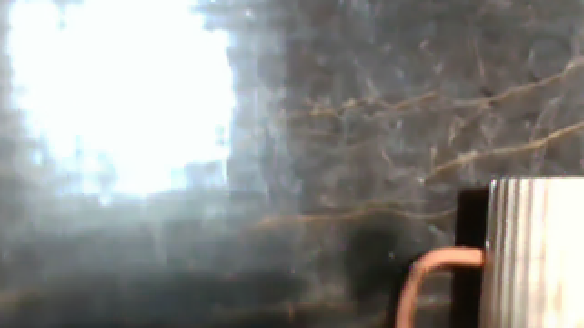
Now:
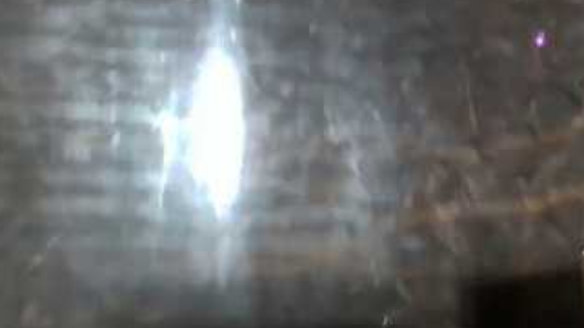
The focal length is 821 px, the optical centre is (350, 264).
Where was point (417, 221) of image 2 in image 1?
[442, 168]
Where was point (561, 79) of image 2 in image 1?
[553, 28]
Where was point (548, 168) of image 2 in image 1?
[548, 109]
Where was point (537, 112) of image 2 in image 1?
[536, 60]
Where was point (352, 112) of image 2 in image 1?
[379, 75]
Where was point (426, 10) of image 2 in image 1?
out of view
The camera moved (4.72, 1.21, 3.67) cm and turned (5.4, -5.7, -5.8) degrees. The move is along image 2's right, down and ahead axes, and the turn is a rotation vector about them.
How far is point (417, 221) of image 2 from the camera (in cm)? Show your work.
Same point in image 1: (442, 168)
Lens distortion: small
Corrected for the turn = (442, 168) rotated by (-5.4, 5.7, 5.8) degrees = (530, 259)
Disparity in x = 530 - 417 = 113 px
Pixels from centre = 530 - 350 = 180 px
Depth = (focal length * move right - pixels from centre * move ahead) / disparity = (821 * 4.72 - 180 * 3.67) / 113 = (3875.12 - 660.6) / 113 = 3214.52 / 113 = 28.4 cm
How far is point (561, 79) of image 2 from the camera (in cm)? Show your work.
Same point in image 1: (553, 28)
Lens distortion: small
Corrected for the turn = (553, 28) rotated by (-5.4, 5.7, 5.8) degrees = (656, 130)
Disparity in x = 656 - 561 = 95 px
Pixels from centre = 656 - 350 = 306 px
Depth = (focal length * move right - pixels from centre * move ahead) / disparity = (821 * 4.72 - 306 * 3.67) / 95 = (3875.12 - 1123.02) / 95 = 2752.1 / 95 = 29.0 cm
